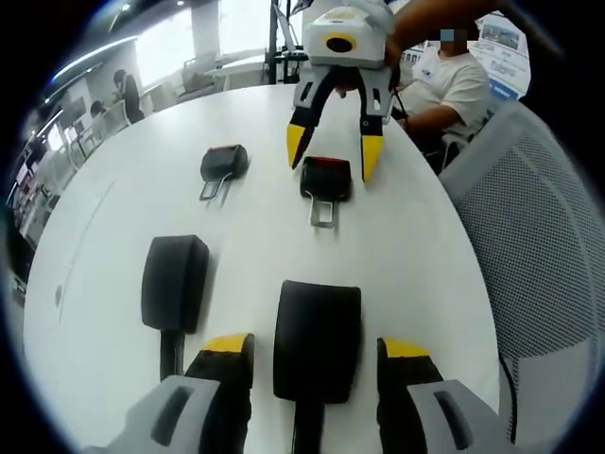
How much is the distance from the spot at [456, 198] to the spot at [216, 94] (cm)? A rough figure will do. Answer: About 75 cm
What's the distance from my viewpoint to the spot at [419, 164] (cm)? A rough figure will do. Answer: About 25 cm
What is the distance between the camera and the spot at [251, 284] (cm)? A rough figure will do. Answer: About 15 cm
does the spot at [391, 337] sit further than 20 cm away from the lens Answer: No
